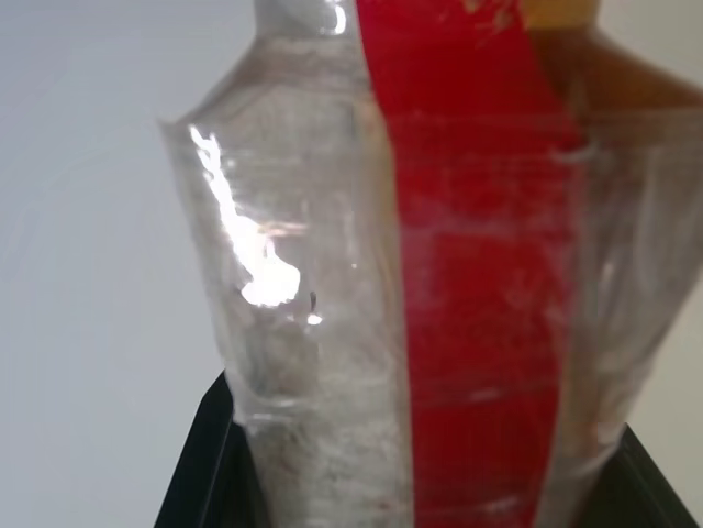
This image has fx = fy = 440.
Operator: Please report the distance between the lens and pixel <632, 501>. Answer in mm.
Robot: Depth: 66 millimetres.
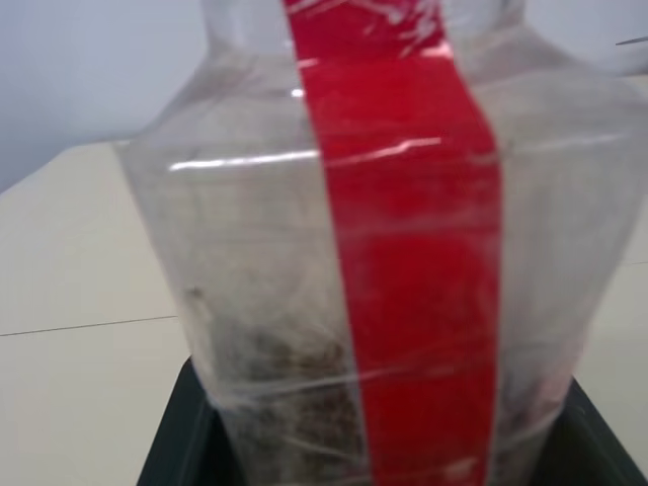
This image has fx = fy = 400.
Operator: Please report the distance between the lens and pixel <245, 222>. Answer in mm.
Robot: Depth: 174 millimetres.
